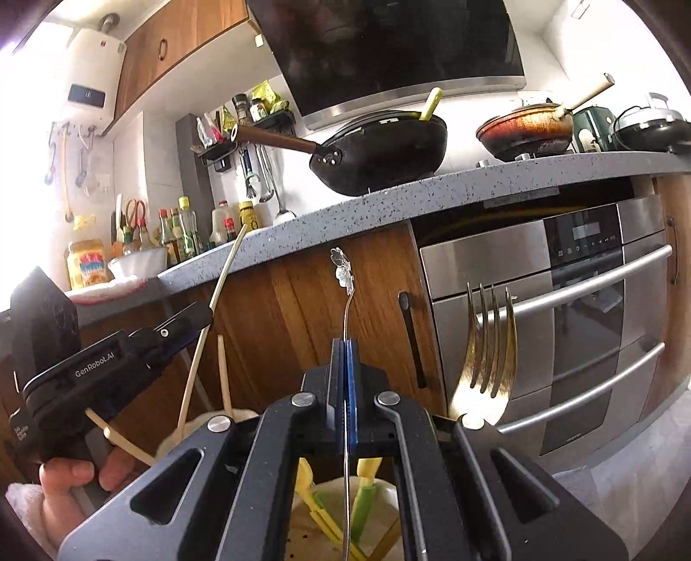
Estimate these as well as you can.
Checking: how far is the red pan at pixel x=526, y=129 from my camera right now in cm? Round it. Answer in JSON. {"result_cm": 44}
Find the distance between the grey speckled counter at pixel x=431, y=190 and the surface at x=533, y=229. Use cm. Round it. Answer in JSON. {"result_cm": 17}
Range to the grey speckled counter at pixel x=431, y=190 in cm? Round it. Answer in JSON. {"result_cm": 30}
Do you think the white holder at pixel x=384, y=496 or the black wok at pixel x=380, y=146 is closer to the camera? Answer in JSON. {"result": "white holder"}
Estimate how far from the lens the surface at x=533, y=229 is. Use cm. Round it. Answer in JSON. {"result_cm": 30}
